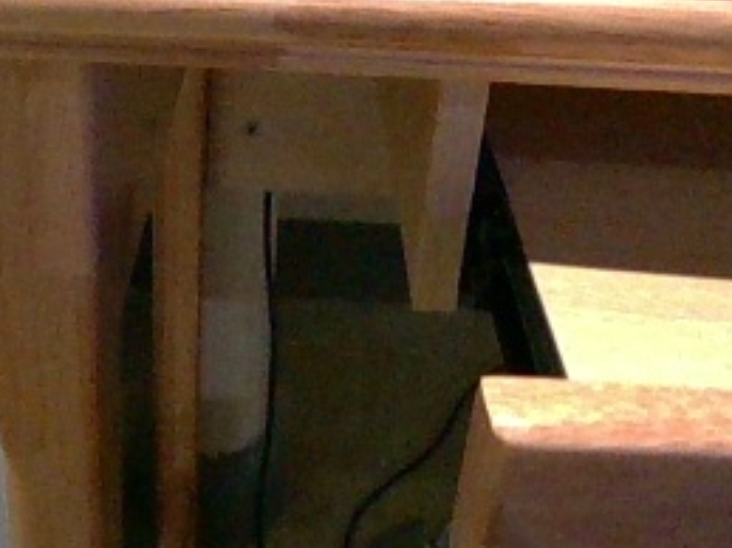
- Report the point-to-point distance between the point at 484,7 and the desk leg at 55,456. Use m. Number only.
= 0.208
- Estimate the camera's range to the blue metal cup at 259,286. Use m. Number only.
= Not found
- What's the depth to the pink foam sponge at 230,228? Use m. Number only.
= Not in frame
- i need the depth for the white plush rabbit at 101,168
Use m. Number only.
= Can't see any white plush rabbit
